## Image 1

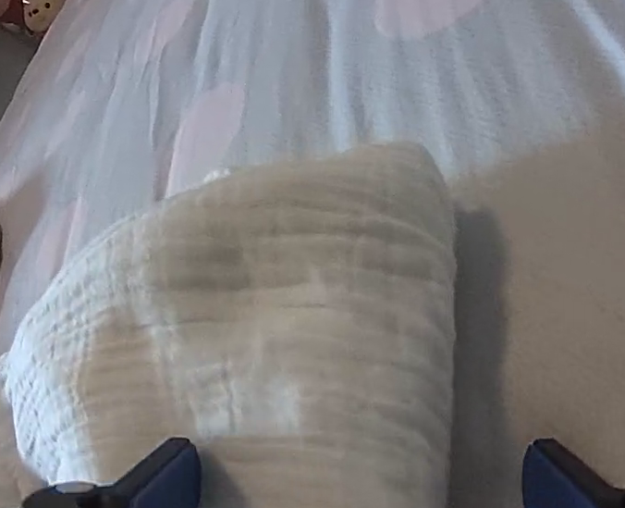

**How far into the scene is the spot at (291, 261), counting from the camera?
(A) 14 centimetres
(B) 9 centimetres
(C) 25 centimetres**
(A)

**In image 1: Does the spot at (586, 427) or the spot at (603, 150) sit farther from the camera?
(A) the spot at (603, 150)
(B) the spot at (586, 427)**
(A)

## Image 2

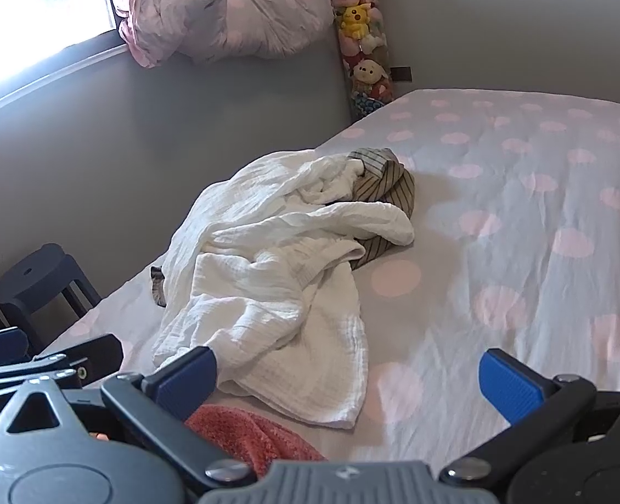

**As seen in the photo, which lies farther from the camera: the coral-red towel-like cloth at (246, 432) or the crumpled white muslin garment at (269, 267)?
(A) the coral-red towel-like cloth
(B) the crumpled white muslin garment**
(B)

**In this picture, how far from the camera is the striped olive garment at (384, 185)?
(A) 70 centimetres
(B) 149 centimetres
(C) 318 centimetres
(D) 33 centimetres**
(A)

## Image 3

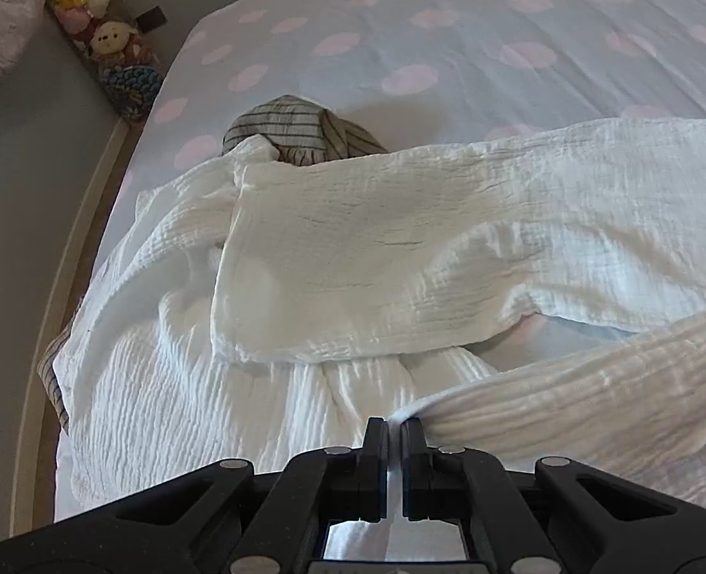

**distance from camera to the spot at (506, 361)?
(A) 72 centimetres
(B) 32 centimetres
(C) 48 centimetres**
(B)

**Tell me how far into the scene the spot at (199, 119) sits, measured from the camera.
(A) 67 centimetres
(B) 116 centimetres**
(A)

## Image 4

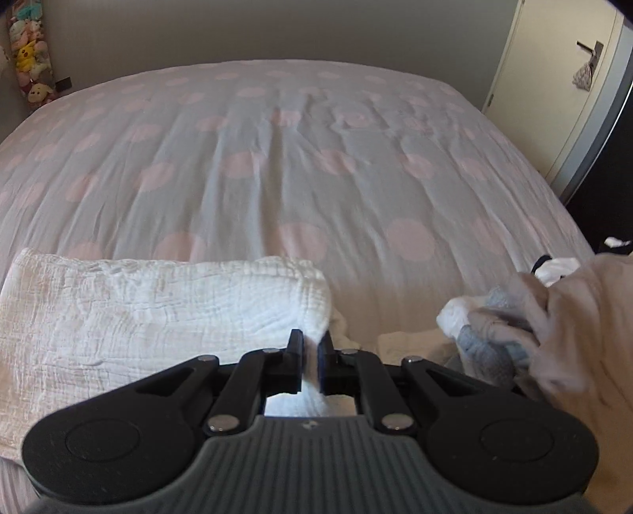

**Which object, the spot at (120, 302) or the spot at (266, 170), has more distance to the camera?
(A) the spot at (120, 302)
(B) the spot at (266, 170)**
(B)

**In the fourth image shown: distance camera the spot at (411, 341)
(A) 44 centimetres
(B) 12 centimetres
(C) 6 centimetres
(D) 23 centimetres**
(D)

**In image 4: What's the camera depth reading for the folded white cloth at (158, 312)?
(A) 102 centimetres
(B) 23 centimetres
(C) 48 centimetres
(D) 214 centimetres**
(B)

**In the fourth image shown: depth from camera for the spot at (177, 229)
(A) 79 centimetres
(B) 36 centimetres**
(B)

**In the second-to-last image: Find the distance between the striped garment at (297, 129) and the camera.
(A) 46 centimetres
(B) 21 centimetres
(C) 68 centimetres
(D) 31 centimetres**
(A)

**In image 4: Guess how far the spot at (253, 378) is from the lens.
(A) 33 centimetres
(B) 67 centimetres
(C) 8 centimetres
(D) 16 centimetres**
(C)

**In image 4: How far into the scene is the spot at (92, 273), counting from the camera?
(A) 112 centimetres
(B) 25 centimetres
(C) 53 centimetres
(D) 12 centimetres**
(B)

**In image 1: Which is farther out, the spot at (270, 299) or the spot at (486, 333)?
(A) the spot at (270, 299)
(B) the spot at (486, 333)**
(B)

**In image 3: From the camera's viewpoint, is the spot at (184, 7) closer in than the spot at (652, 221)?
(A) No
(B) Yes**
(A)

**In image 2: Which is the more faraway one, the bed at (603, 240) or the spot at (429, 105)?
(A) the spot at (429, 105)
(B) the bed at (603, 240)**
(A)

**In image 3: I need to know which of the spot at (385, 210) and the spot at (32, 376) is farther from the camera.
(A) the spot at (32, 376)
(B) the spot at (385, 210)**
(A)

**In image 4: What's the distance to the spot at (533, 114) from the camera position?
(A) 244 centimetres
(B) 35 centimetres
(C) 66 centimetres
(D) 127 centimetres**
(D)

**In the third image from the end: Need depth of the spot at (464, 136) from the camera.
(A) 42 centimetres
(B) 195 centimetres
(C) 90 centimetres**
(C)

